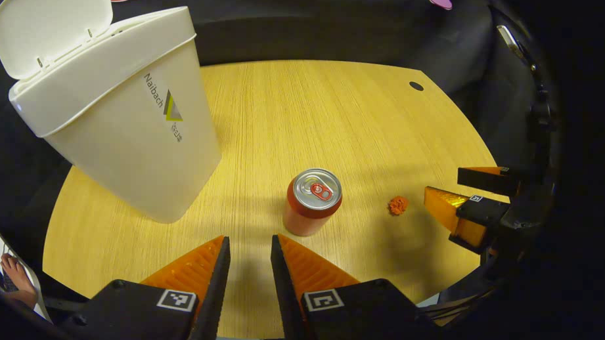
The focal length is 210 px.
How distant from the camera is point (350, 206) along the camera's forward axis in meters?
0.320

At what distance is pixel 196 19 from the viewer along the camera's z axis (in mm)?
346

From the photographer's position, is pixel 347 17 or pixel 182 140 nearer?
pixel 182 140

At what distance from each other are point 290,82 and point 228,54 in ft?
0.665

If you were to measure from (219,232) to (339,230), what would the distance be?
0.173m

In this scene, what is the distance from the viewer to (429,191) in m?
0.276

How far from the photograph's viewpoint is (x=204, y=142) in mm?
269

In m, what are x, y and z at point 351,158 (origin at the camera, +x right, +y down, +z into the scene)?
(0.090, -0.022, 0.374)

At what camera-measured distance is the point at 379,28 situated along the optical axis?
0.465 metres

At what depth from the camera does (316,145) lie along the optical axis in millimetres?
383

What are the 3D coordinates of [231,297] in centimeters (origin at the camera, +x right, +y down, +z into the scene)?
(-8.1, 19.6, 22.1)

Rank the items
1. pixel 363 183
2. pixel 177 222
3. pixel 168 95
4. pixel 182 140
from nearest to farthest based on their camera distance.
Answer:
pixel 168 95 < pixel 182 140 < pixel 177 222 < pixel 363 183

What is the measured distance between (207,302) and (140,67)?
18.8 centimetres

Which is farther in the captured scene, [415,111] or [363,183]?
[415,111]

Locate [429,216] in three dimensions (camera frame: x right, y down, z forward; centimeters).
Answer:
(23.8, 9.8, 32.8)

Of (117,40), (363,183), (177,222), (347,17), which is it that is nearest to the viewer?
(117,40)

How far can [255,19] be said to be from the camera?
0.399 metres

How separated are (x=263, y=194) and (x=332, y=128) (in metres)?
0.205

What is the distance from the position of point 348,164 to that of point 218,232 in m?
0.247

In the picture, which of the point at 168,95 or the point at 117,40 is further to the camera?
the point at 168,95

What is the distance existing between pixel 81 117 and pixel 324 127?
39.0cm

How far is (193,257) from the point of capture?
0.107m

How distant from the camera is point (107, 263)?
0.632 feet
